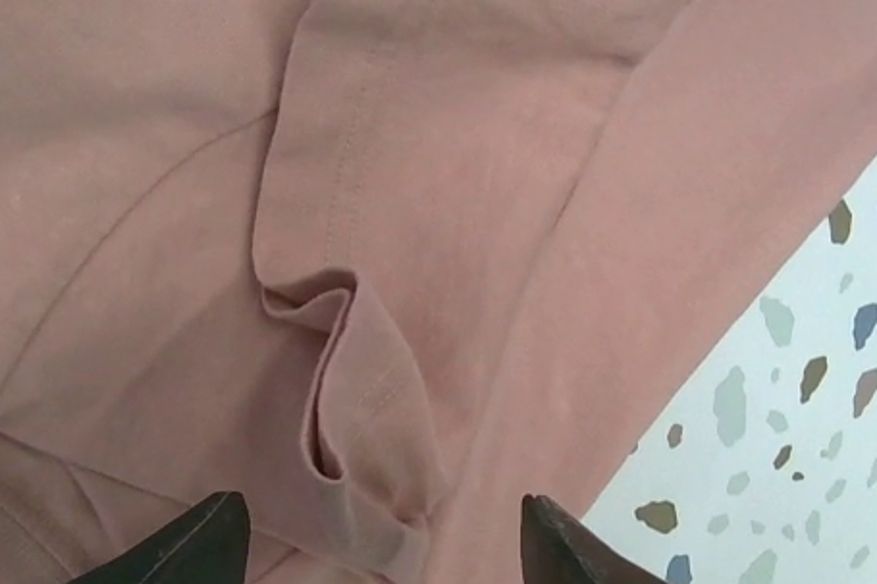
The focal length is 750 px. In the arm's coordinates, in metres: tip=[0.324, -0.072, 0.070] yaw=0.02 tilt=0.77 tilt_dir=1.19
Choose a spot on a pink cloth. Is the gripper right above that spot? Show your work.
Pink cloth: at (347, 220)
Spot straight below the gripper: (365, 495)
Error right in the picture ≈ 0.009 m (measured in the arm's xy plane; from this camera angle, the point appears left of the landing spot)
Error up in the picture ≈ 0.059 m
Picture right, in the arm's axes = (cos(yaw), sin(yaw)) = (cos(0.02), sin(0.02)) = (1.000, 0.020)
Picture up, in the arm's axes = (-sin(yaw), cos(yaw)) = (-0.020, 1.000)
Move = error right × picture right + error up × picture up = 0.009 × (1.000, 0.020) + 0.059 × (-0.020, 1.000) = (0.008, 0.059) m
Target = tip + move = (0.324, -0.072) + (0.008, 0.059) = (0.332, -0.013) m
Length of the move = √(0.008² + 0.059²) = 0.060 m
Lined up (within 0.02 m)? 0.060 ≥ 0.02, so no
